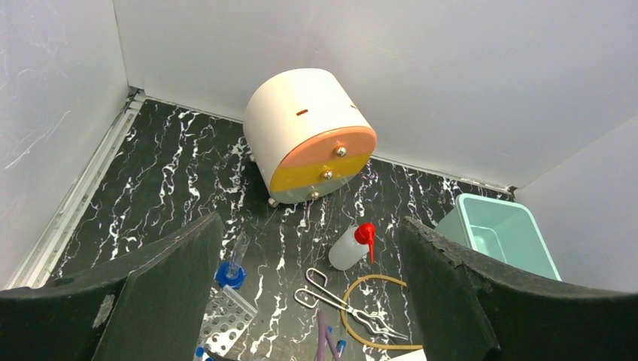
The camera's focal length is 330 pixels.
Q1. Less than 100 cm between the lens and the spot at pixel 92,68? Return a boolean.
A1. True

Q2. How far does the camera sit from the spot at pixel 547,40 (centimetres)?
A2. Approximately 67 cm.

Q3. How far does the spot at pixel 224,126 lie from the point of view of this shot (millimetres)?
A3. Approximately 816 mm.

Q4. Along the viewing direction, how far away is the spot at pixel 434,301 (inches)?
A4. Approximately 4 in.

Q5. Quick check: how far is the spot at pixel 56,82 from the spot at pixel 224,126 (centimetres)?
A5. Approximately 35 cm.

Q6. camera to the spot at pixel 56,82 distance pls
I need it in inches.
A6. Approximately 21 in.

